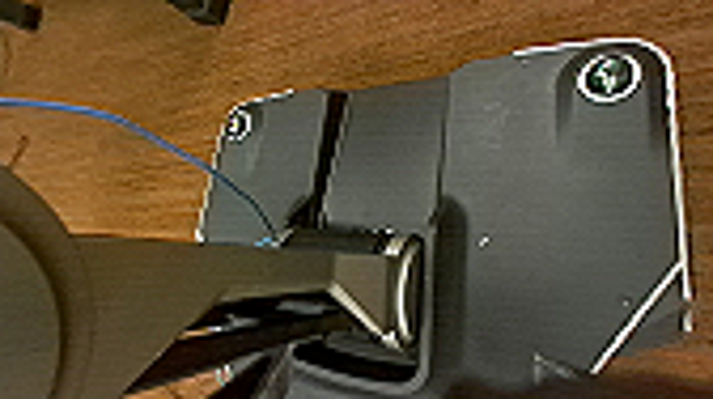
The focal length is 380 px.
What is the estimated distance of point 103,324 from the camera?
158 millimetres

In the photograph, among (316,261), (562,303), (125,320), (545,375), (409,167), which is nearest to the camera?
(545,375)

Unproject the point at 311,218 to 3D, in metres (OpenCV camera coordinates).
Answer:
(-0.064, 0.029, 0.561)

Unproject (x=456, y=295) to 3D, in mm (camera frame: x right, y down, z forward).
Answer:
(111, 106, 423)

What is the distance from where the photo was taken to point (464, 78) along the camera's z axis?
497 millimetres

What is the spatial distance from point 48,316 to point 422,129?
0.486 m

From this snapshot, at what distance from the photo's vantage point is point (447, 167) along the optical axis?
0.471 metres

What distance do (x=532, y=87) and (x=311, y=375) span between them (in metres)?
0.439

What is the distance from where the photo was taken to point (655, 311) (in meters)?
0.348

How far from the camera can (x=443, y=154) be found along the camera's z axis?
0.482m

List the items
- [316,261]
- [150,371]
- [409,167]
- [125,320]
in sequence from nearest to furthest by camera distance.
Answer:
[125,320] < [150,371] < [316,261] < [409,167]

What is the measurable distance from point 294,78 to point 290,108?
0.425ft

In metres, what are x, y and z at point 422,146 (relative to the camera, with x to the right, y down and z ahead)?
(0.093, -0.074, 0.541)

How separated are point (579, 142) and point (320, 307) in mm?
326

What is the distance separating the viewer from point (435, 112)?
0.552 m

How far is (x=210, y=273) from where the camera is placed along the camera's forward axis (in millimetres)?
211

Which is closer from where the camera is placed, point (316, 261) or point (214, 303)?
point (214, 303)

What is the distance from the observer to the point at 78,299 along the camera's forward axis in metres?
0.142

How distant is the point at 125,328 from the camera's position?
6.55 inches

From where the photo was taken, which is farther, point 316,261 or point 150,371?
point 316,261

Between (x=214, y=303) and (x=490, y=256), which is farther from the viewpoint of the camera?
(x=490, y=256)

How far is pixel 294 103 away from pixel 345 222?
0.223 metres

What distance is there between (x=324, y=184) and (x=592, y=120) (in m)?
0.353
